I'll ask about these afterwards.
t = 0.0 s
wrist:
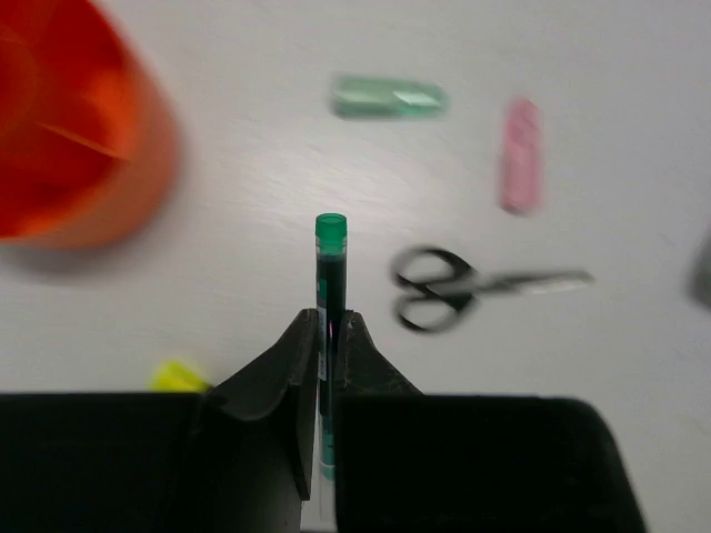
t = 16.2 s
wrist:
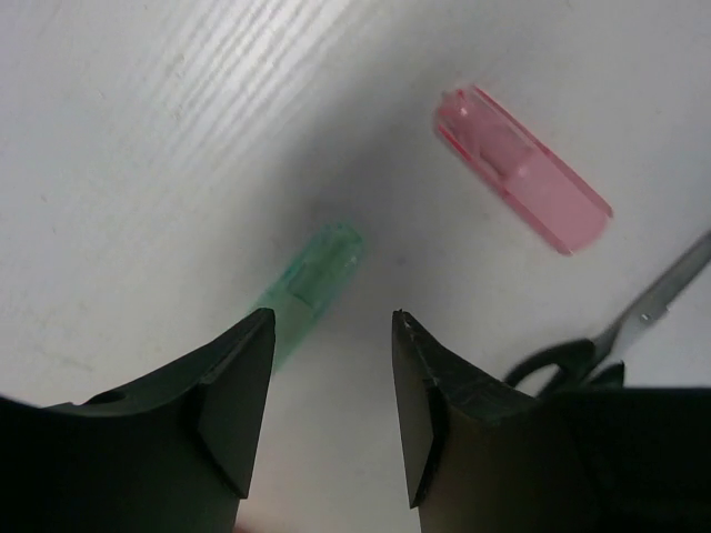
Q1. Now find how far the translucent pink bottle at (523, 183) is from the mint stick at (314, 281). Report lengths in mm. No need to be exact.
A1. About 96 millimeters.

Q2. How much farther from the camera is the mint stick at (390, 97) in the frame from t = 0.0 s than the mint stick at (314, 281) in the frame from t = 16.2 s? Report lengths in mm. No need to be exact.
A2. 136 millimeters.

